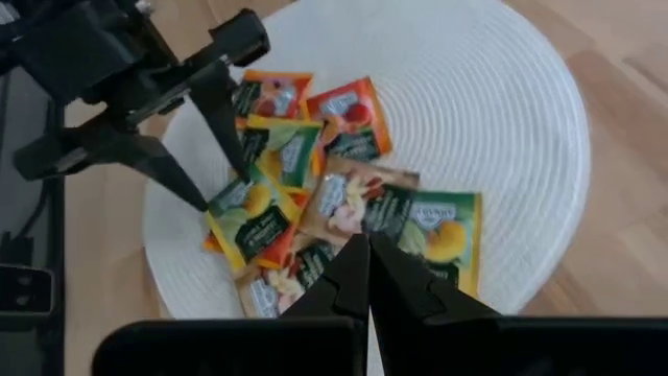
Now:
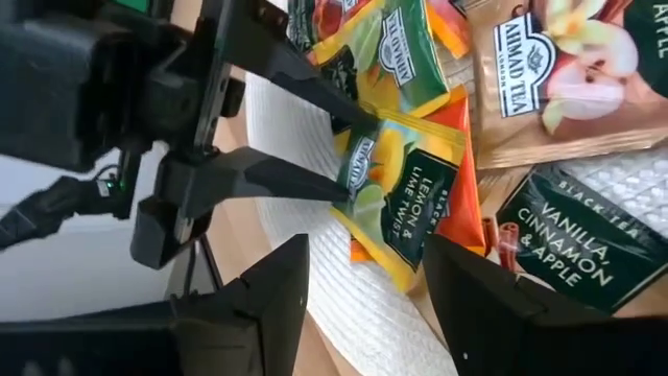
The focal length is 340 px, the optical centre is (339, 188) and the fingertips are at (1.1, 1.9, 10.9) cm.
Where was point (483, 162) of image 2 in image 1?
[300, 227]
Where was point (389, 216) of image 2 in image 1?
[244, 230]
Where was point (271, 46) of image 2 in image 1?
[222, 104]
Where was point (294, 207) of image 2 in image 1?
[174, 202]
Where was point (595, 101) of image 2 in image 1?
[346, 225]
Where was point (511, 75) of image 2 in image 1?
[327, 197]
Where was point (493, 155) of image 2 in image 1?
[305, 225]
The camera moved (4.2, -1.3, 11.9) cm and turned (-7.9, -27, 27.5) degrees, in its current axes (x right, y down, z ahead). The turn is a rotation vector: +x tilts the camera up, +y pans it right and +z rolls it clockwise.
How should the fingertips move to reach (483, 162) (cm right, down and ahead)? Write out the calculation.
Same point in image 1: (300, 227)
Lens distortion: small, but there's too little parallax to triangulate reliably
Estimated depth ~ 12.0 cm
Right of the camera = (x - centre x) * depth / focal length = (483 - 339) * 12.0 / 340 = 5.1 cm
Down from the camera = (y - centre y) * depth / focal length = (162 - 188) * 12.0 / 340 = -0.9 cm
Offset = (right, down, depth) - fingertips = (5.1, -0.9, 12.0) - (1.1, 1.9, 10.9) = (4.0, -2.8, 1.1) cm
Is that point where the fingertips would close? no
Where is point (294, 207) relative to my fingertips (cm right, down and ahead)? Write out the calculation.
Same point in image 1: (174, 202)
Lens distortion: small
Corrected for the turn = (174, 202) rotated by (7.9, 27, -27.5) degrees = (352, 188)
Disparity in x = 352 - 294 = 58 px
Pixels from centre = 352 - 339 = 13 px
Depth = (focal length * move right - pixels from centre * move ahead) / disparity = (340 * 4.2 - 13 * 11.9) / 58 = (1428 - 154.7) / 58 = 1273.3 / 58 = 22.0 cm
Right of the camera = (x - centre x) * depth / focal length = (294 - 339) * 22.0 / 340 = -2.9 cm
Down from the camera = (y - centre y) * depth / focal length = (207 - 188) * 22.0 / 340 = 1.2 cm
Offset = (right, down, depth) - fingertips = (-2.9, 1.2, 22.0) - (1.1, 1.9, 10.9) = (-4.0, -0.7, 11.1) cm
Is that point where the fingertips would close? no
